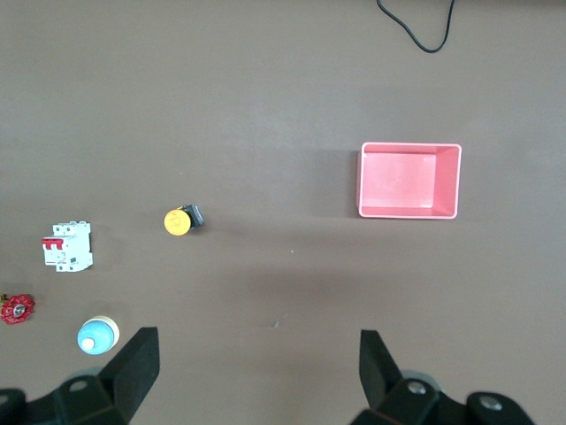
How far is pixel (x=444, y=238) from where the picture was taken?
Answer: 57.7 cm, roughly.
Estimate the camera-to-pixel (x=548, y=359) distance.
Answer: It's about 59.4 cm away.
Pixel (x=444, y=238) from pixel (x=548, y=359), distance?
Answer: Around 28.8 cm.
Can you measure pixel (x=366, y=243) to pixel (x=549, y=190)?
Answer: About 31.5 cm apart.
